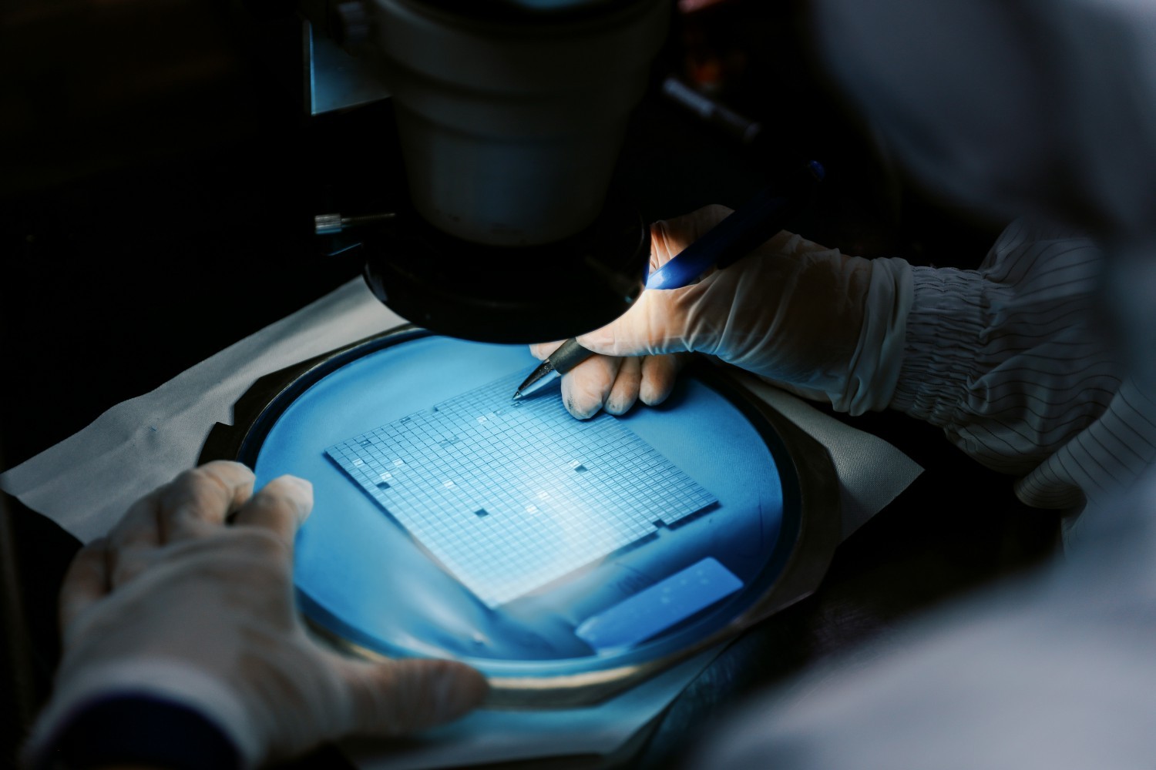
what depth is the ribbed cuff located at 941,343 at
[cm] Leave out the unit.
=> 54
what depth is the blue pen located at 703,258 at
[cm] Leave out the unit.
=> 49
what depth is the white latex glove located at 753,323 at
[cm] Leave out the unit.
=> 52
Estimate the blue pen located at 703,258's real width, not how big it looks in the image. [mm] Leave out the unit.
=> 11
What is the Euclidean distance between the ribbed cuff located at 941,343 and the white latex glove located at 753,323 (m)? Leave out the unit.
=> 0.08
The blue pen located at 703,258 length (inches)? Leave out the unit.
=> 6
